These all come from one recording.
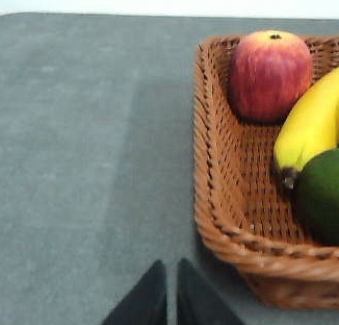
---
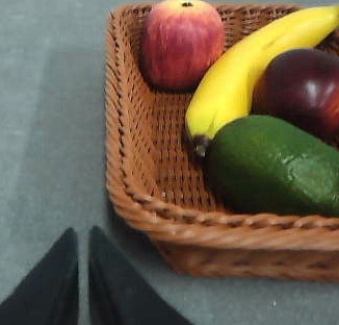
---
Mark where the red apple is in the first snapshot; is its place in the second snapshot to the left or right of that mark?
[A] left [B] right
[A]
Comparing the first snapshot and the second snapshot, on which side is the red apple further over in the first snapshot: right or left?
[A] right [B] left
[A]
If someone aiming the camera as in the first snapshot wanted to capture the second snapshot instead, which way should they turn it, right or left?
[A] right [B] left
[A]
